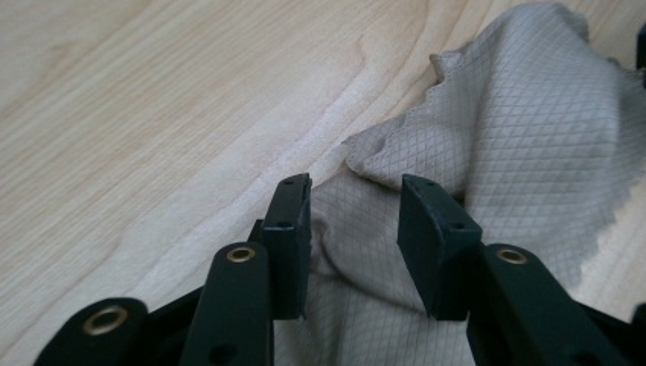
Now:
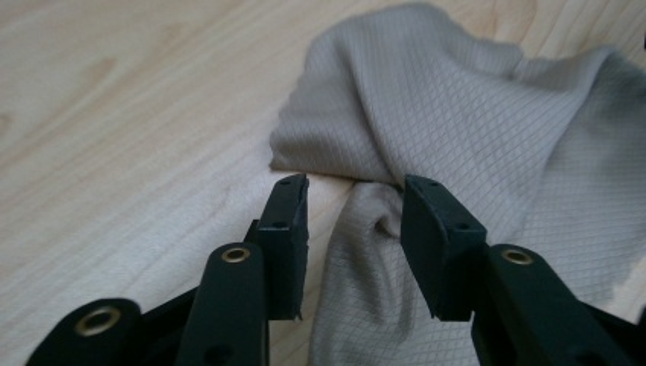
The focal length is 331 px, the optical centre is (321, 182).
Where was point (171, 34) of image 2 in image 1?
[60, 55]
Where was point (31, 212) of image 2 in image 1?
out of view
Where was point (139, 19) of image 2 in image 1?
[23, 41]
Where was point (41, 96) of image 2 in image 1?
out of view
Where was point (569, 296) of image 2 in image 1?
on the gripper
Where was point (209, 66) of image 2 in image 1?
[103, 87]
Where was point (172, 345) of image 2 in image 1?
on the gripper
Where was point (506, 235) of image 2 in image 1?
hidden
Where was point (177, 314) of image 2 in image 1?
on the gripper
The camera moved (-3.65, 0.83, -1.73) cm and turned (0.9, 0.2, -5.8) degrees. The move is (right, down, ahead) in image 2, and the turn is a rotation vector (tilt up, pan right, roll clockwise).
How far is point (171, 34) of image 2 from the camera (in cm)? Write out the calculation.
Match in image 1: (60, 55)
Lens distortion: small
Without the rotation = (60, 55) rotated by (-0.9, -0.2, 5.8) degrees = (74, 35)
Parallax in x = 74 - 171 = -97 px
Pixels from centre = 74 - 321 = -247 px
Depth = (focal length * move right - pixels from centre * move ahead) / parallax = (331 * (-3.65) - (-247) * (-1.73)) / (-97) = (-1208.15 - 427.31) / (-97) = -1635.46 / (-97) = 16.9 cm
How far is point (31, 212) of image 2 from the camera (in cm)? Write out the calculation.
Match in image 1: out of view, so can't triangulate
Depth by eye ~ 12.9 cm
